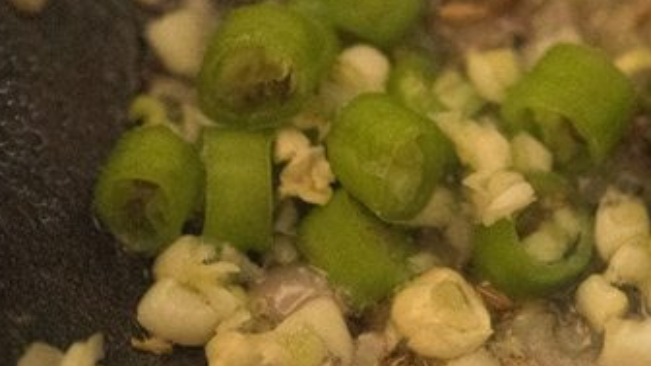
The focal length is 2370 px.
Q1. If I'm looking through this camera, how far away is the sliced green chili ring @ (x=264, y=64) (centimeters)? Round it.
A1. about 18 cm

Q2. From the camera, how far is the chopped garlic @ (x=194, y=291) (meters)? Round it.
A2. about 0.17 m

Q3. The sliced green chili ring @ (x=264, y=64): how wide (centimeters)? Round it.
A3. about 1 cm

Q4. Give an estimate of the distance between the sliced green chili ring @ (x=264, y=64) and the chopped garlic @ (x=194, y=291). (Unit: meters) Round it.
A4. about 0.02 m

